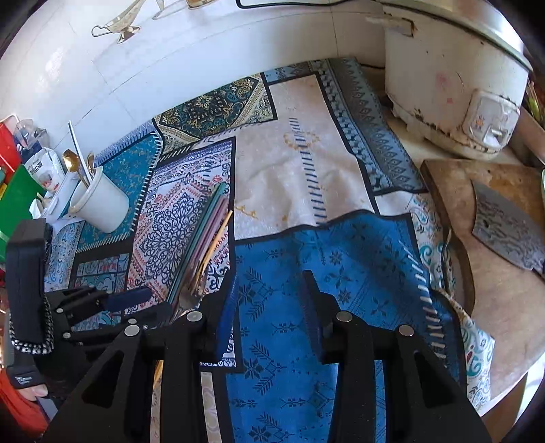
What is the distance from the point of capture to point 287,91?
1.066 ft

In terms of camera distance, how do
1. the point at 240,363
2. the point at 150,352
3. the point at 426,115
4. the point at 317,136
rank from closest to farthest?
1. the point at 150,352
2. the point at 240,363
3. the point at 426,115
4. the point at 317,136

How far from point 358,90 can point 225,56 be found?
9.36 inches

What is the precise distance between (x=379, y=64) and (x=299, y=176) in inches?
12.16

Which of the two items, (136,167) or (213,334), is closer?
(213,334)

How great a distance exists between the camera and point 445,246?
0.156 meters

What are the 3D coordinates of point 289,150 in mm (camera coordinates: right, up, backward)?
(32, 106, -281)

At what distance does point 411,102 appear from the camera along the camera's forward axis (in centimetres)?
20.0

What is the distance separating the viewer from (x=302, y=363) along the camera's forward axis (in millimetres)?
156

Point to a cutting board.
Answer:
(456, 191)

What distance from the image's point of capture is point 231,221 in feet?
0.801

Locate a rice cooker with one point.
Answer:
[453, 82]

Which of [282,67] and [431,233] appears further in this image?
[282,67]

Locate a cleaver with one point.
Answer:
[508, 229]

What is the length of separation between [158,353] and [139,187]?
0.369 m

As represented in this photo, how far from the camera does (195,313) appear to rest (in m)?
0.078

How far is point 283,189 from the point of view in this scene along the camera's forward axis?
0.249 meters

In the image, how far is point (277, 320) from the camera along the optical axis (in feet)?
0.594

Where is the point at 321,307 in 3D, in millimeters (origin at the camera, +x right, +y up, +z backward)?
(24, -36, -85)

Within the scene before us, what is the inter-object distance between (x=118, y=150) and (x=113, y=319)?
0.390m
